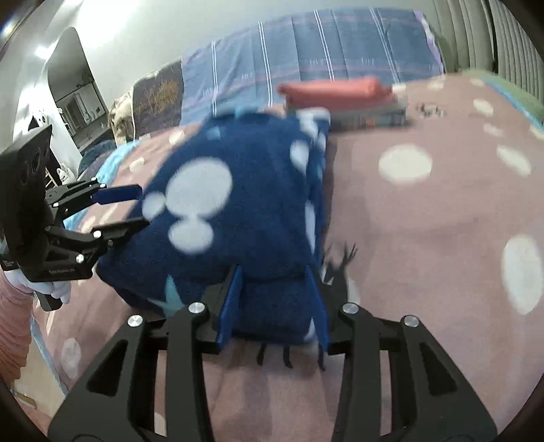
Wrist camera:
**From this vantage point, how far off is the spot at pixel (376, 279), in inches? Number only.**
5.0

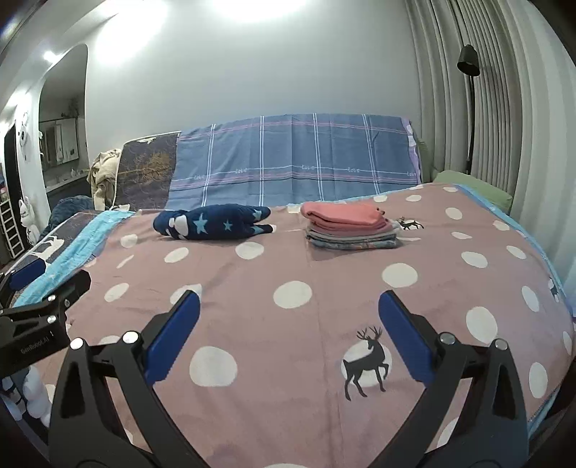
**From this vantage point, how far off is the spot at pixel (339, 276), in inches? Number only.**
15.1

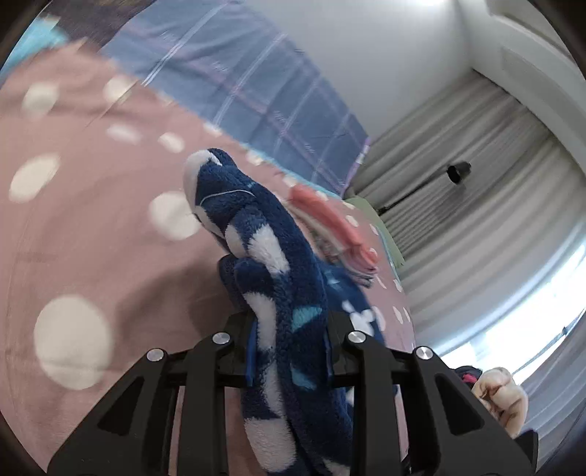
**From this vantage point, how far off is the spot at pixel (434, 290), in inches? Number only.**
46.8

